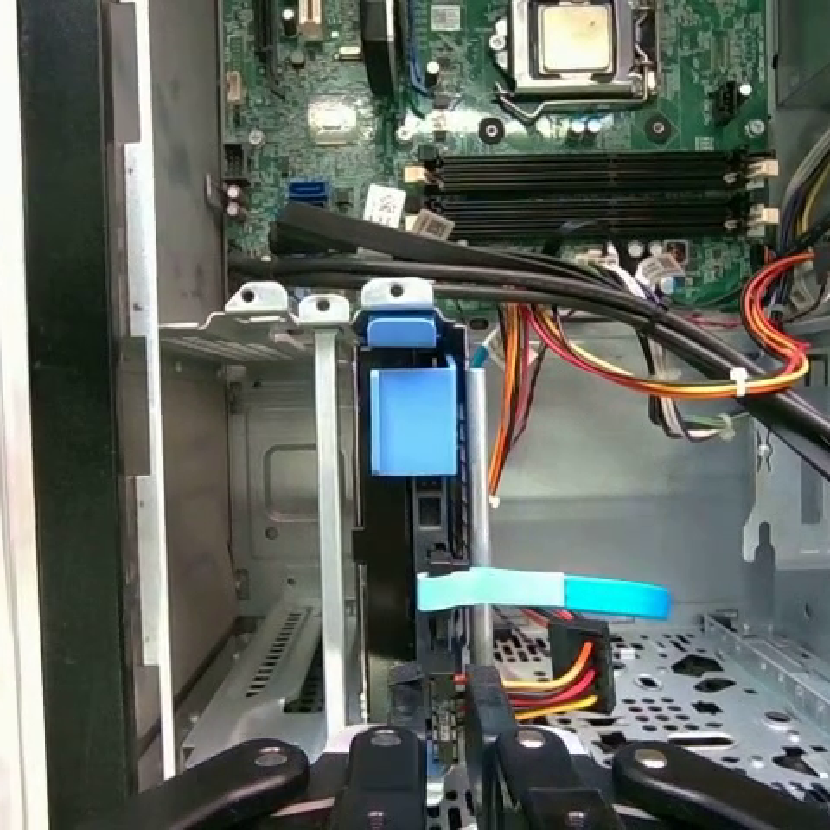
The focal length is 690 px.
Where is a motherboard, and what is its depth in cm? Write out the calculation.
Location: (587, 128)
Opposite edges: (225, 153), (766, 153)
Apparent size = 766 - 225 = 541 px
Real size ≈ 24.0 cm
Depth = focal length * real size / apparent size = 690 * 24.0 / 541 = 30.6 cm
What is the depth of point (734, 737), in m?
0.219
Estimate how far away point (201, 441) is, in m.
0.277
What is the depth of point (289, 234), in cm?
26.1
